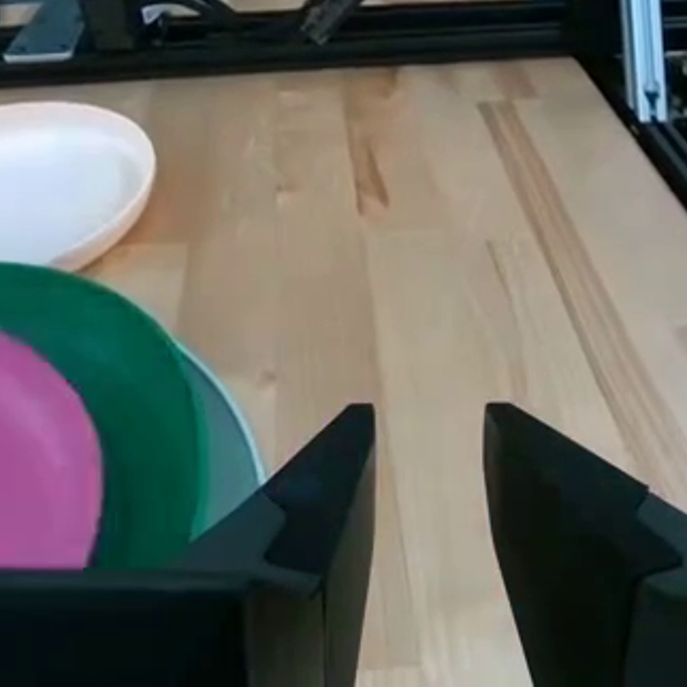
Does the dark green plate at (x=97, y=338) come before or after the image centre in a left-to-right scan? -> before
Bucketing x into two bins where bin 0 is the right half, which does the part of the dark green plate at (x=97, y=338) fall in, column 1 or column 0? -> column 1
